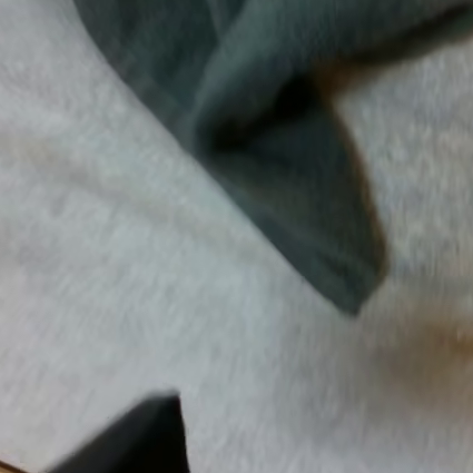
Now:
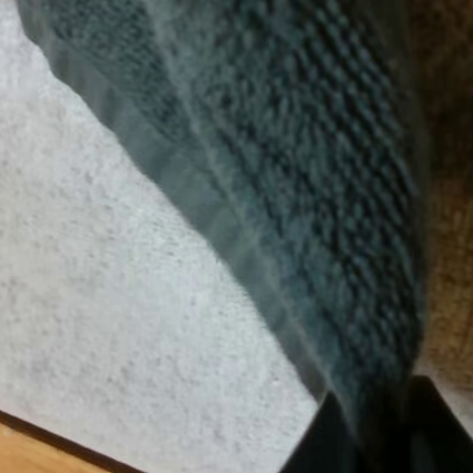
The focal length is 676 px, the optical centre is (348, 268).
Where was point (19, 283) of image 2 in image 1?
[51, 361]
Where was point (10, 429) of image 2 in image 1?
[4, 470]
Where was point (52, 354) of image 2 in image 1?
[62, 415]
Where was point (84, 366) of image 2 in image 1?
[87, 426]
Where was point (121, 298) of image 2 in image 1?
[134, 381]
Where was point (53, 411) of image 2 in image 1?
[49, 458]
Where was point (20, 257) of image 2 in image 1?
[59, 344]
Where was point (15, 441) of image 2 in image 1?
out of view
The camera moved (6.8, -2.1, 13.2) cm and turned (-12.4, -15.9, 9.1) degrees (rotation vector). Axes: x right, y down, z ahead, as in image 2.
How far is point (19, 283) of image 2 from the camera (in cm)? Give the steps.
In image 1: (51, 361)
Lens distortion: small
With the camera's turn undone = (51, 361) rotated by (12.4, 15.9, -9.1) degrees = (262, 240)
Shift in x = 262 - 19 = 243 px
Pixels from centre = 262 - 348 = -86 px
Depth = (focal length * move right - pixels from centre * move ahead) / shift = (676 * 6.8 - (-86) * 13.2) / 243 = (4596.8 - (-1135.2)) / 243 = 5732 / 243 = 23.6 cm
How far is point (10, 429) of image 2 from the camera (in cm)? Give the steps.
In image 1: (4, 470)
Lens distortion: small
With the camera's turn undone = (4, 470) rotated by (12.4, 15.9, -9.1) degrees = (245, 338)
Shift in x = 245 - 10 = 235 px
Pixels from centre = 245 - 348 = -103 px
Depth = (focal length * move right - pixels from centre * move ahead) / shift = (676 * 6.8 - (-103) * 13.2) / 235 = (4596.8 - (-1359.6)) / 235 = 5956.4 / 235 = 25.3 cm
